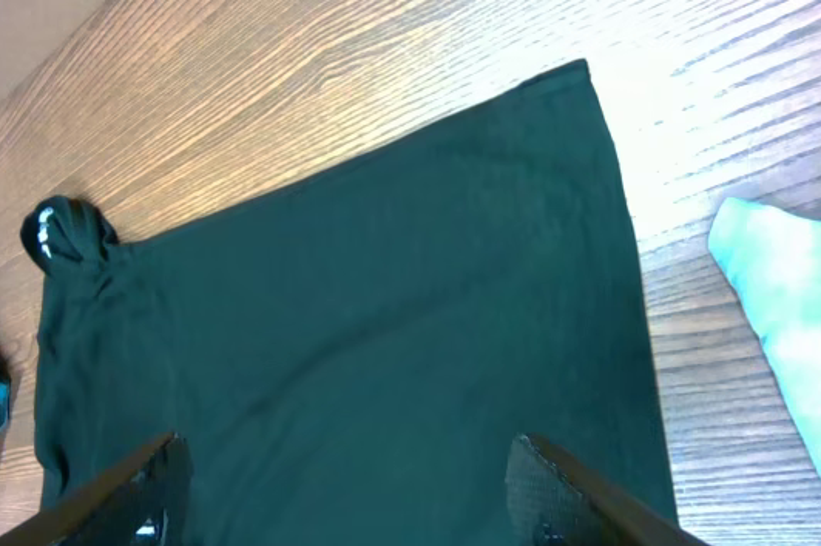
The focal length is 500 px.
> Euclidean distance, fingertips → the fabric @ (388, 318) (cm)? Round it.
24 centimeters
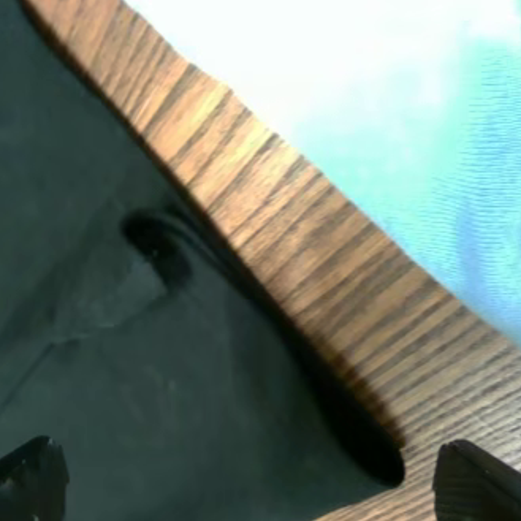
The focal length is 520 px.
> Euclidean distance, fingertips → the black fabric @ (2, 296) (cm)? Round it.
14 centimeters
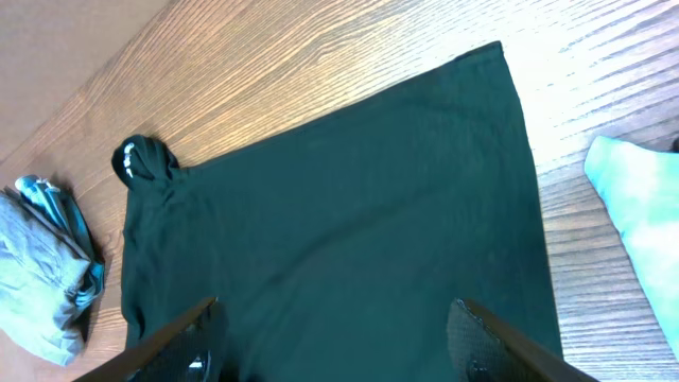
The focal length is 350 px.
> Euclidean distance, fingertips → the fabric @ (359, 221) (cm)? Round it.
25 centimeters
